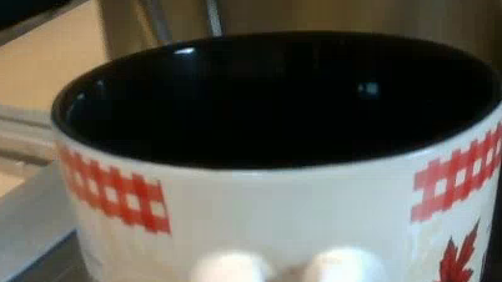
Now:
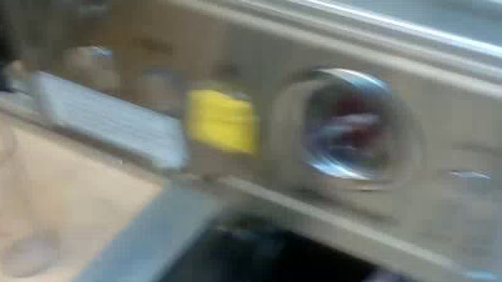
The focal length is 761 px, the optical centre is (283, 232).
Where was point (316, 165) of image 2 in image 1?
out of view
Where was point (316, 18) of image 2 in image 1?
out of view
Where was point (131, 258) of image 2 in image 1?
out of view
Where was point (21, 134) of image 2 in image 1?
out of view
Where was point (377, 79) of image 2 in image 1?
out of view
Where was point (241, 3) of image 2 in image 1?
out of view
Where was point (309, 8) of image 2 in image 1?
out of view
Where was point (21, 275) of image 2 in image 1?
out of view
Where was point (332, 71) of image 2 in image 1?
out of view
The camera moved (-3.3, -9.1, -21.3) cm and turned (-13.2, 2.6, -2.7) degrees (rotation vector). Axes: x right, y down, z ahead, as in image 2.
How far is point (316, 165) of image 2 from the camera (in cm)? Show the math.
Match in image 1: out of view, so can't triangulate
Estimated depth ≈ 24.9 cm
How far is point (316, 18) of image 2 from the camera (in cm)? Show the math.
Match in image 1: out of view, so can't triangulate
Estimated depth ≈ 21.5 cm
